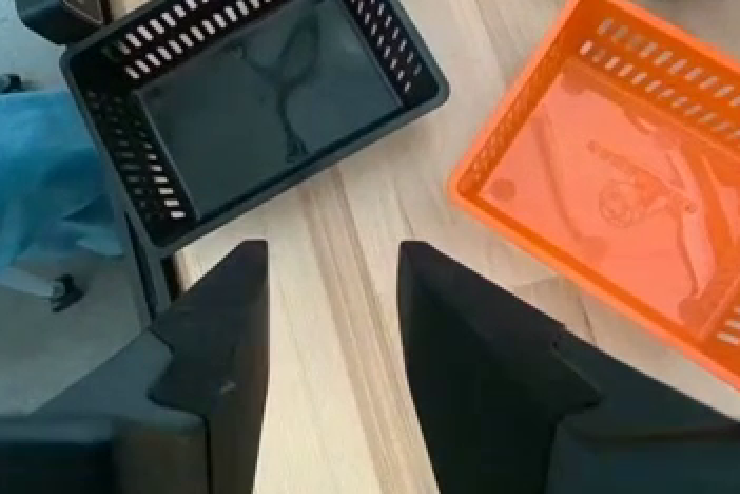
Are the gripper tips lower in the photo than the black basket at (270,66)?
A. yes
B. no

A

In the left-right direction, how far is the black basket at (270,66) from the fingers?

1.5 cm left.

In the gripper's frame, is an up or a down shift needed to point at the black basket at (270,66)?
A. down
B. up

A

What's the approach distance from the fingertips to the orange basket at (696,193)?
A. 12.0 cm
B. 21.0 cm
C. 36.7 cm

B

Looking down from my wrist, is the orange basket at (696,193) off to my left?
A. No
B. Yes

A

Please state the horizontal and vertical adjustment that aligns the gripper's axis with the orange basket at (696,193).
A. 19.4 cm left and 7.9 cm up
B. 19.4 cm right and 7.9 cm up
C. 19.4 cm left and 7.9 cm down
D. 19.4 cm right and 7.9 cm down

D

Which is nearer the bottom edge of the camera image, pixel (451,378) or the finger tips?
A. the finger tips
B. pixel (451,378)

B

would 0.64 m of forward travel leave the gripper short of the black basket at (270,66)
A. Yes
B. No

B

